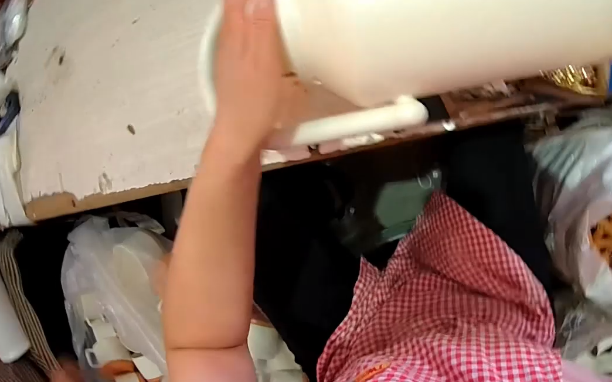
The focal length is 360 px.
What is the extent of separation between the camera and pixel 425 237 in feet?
1.90

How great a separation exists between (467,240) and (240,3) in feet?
1.45

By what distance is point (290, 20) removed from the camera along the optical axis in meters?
0.23

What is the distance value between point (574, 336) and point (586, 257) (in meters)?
0.16

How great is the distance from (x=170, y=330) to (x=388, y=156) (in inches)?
34.05

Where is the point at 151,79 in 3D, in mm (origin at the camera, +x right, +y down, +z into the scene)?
(-245, -158, 501)

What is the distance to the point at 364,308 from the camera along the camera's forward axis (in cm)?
50.4

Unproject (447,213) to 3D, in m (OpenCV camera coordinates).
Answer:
(0.222, 0.039, 0.544)

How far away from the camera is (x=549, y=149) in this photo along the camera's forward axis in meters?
0.77

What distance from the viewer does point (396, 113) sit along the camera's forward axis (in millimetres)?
258

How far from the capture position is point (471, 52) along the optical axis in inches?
8.37

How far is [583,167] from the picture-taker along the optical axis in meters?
0.61

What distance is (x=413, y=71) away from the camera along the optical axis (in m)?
0.23

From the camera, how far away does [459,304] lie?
45.1 cm

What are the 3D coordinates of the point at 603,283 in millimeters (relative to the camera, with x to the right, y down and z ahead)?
(549, 204, 503)
